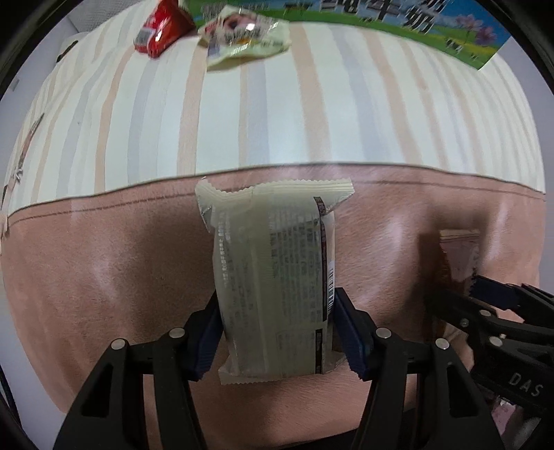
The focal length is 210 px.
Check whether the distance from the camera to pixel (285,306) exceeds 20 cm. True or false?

False

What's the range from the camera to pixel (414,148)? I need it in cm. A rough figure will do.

About 15 cm

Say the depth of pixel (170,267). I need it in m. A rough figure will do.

About 0.14 m

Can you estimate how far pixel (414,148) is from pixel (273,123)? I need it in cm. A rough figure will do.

About 12 cm

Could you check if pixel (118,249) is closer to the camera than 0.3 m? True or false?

True

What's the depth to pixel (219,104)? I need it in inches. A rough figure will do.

About 6 in

